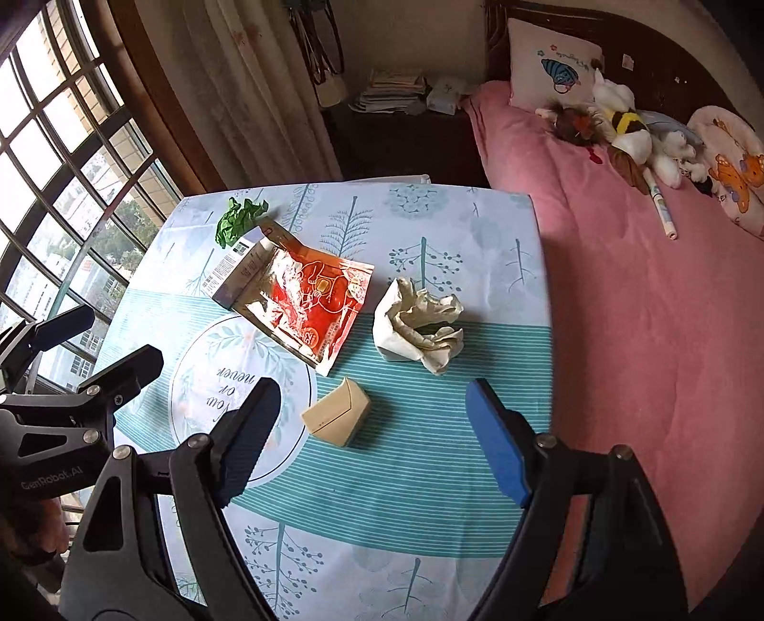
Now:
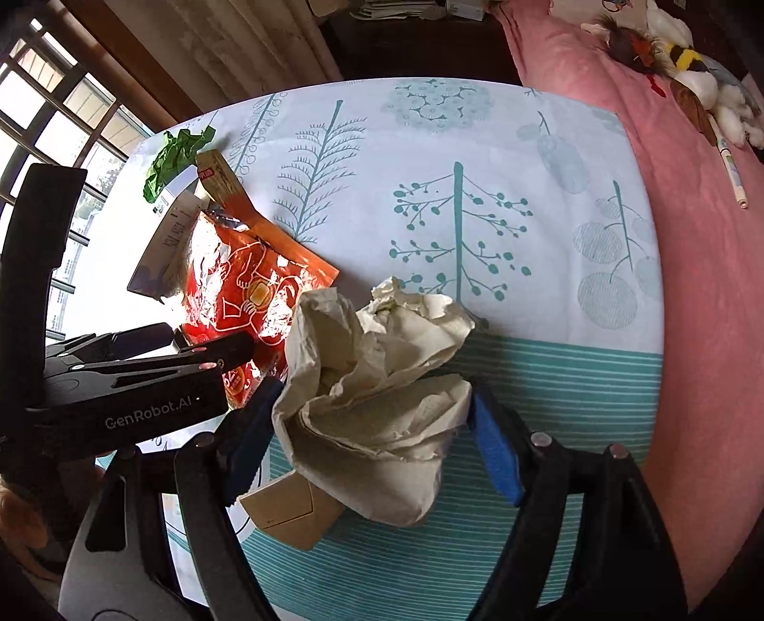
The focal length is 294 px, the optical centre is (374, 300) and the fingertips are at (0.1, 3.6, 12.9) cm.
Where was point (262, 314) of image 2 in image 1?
[325, 296]
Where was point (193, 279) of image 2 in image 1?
[277, 286]
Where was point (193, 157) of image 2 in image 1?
[255, 220]
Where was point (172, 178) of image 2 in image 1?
[245, 231]
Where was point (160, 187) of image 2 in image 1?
[235, 236]
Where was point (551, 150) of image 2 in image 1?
[478, 226]
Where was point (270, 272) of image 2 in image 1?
[329, 274]
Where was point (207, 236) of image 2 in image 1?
[285, 260]
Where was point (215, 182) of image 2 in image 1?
[275, 236]
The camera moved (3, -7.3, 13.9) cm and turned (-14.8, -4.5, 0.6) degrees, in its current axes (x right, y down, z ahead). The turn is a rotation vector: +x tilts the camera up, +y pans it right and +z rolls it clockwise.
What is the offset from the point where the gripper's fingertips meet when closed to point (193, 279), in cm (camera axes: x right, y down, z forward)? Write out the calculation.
Match in image 1: (277, 286)
Lens distortion: too large to triangulate
Estimated depth ~ 17.0 cm
Right of the camera ~ -12.1 cm
Down from the camera ~ -1.4 cm
Offset = (right, down, depth) - fingertips = (-12.1, -1.4, 17.0) - (0.1, 3.6, 12.9) = (-12.2, -5.0, 4.1) cm
If I closed now, would that point be between the fingertips? no
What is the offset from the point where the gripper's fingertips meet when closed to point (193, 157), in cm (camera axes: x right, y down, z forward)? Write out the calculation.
Match in image 1: (255, 220)
Lens distortion: too large to triangulate
Estimated depth ~ 21.8 cm
Right of the camera ~ -17.4 cm
Down from the camera ~ -13.6 cm
Offset = (right, down, depth) - fingertips = (-17.4, -13.6, 21.8) - (0.1, 3.6, 12.9) = (-17.5, -17.2, 8.9) cm
If I closed now, would that point be between the fingertips? no
